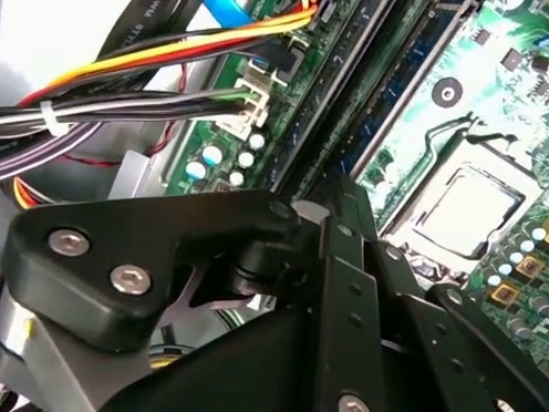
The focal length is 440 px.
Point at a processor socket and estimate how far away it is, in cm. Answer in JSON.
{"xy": [463, 208], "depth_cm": 18.9}
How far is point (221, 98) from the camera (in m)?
0.137
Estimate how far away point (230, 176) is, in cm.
17.5
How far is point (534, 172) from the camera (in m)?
0.186
